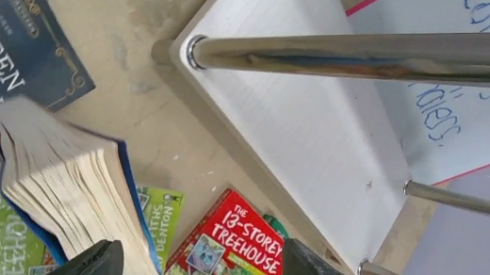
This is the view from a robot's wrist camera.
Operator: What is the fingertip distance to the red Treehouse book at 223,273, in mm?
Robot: My estimate: 352 millimetres.
